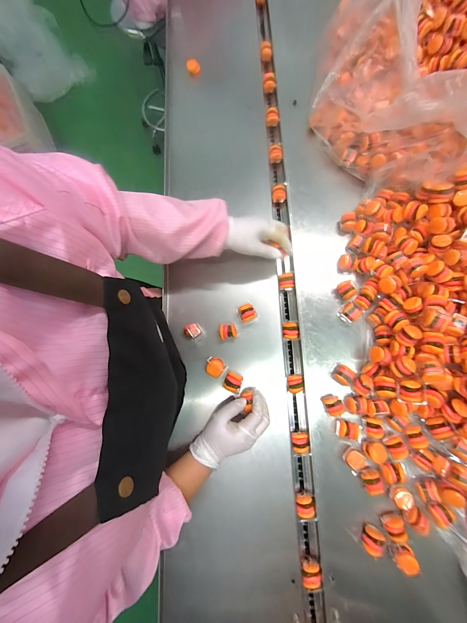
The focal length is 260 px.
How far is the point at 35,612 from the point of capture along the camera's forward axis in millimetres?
165

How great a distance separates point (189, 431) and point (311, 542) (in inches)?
11.43

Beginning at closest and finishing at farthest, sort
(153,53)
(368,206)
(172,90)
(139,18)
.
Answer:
(368,206)
(139,18)
(153,53)
(172,90)

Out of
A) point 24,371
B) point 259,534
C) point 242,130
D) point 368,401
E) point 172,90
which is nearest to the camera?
point 24,371

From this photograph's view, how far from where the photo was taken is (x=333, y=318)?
501 millimetres

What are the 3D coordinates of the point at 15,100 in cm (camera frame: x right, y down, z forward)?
(-120.4, -116.5, 138.1)

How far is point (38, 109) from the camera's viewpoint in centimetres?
150.1

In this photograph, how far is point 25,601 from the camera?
0.166m

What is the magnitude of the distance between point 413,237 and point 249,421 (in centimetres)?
43.5

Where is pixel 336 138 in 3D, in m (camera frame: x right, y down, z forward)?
(0.217, -0.366, 0.535)

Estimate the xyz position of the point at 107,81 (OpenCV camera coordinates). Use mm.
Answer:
(-699, -1281, 1395)

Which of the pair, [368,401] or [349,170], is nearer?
[368,401]

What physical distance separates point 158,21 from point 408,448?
4.483ft

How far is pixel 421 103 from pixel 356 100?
0.462ft

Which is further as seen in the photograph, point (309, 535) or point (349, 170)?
point (349, 170)

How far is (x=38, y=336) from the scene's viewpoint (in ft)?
0.648

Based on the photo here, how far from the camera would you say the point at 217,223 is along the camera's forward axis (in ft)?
1.320

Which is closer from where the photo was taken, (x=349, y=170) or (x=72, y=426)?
(x=72, y=426)

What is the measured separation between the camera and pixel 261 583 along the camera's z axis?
56.2 centimetres

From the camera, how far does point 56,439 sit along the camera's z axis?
0.662ft

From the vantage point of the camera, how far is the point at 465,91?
1.201ft

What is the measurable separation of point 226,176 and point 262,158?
0.995 ft

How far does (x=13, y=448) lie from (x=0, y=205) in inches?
6.58
